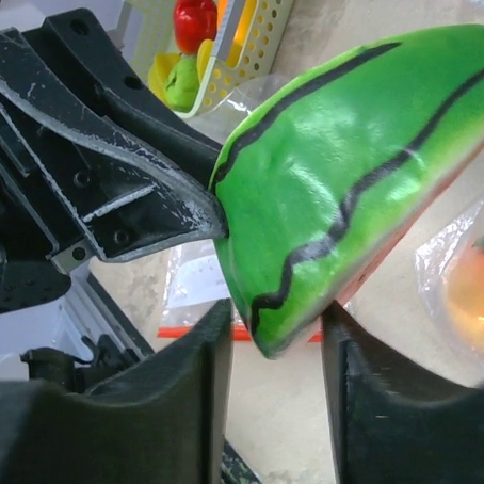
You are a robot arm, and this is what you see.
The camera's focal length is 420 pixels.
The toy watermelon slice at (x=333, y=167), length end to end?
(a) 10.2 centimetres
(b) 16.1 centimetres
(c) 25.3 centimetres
(a)
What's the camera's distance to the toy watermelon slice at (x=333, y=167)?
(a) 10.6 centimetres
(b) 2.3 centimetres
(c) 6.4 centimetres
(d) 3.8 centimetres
(a)
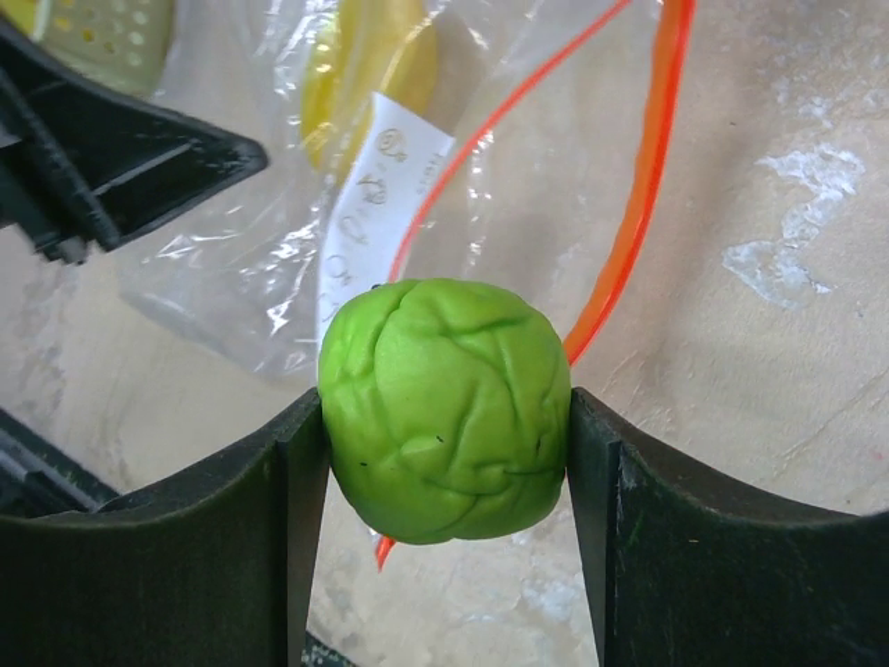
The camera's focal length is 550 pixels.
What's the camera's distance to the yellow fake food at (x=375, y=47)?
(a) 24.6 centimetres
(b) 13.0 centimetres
(a)
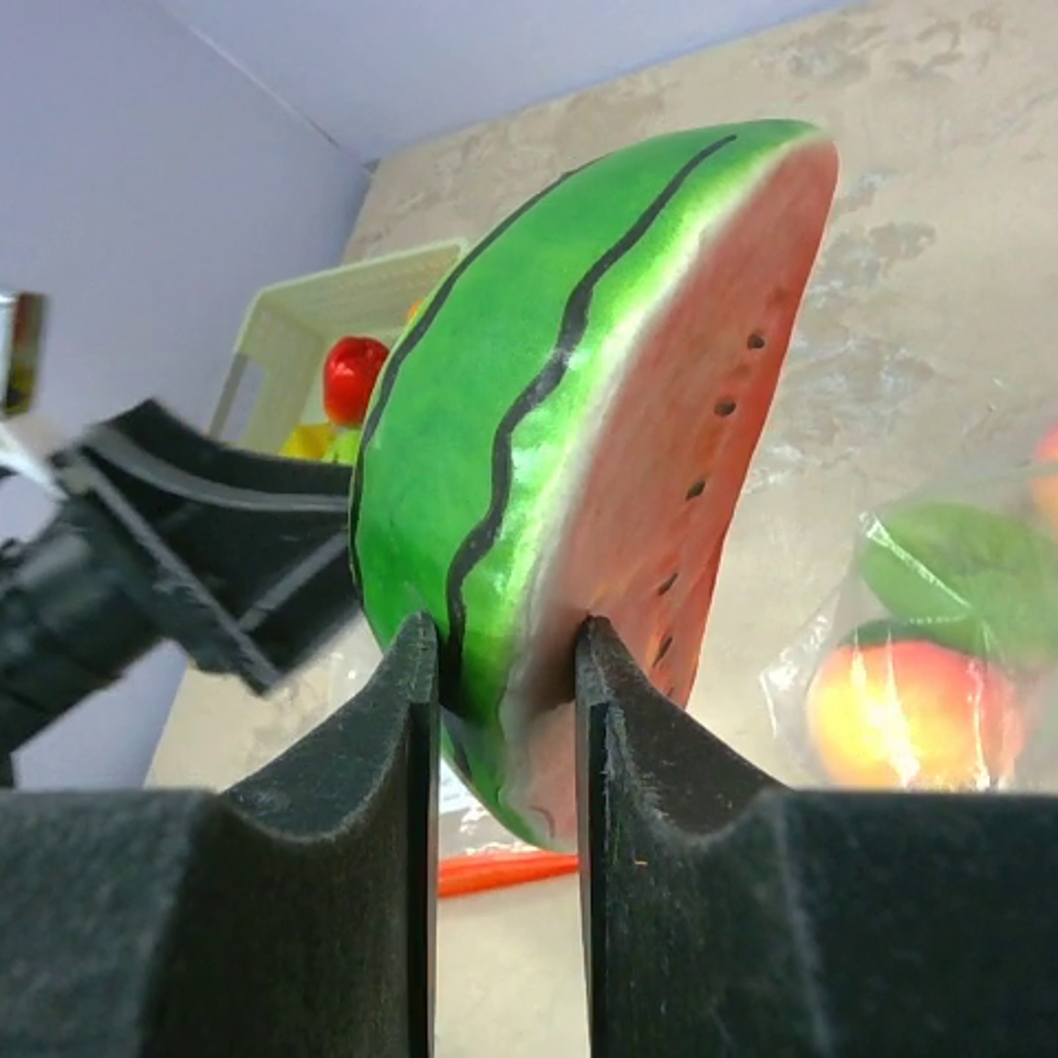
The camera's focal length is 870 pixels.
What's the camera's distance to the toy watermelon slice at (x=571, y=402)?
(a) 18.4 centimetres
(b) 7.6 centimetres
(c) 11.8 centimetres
(c)
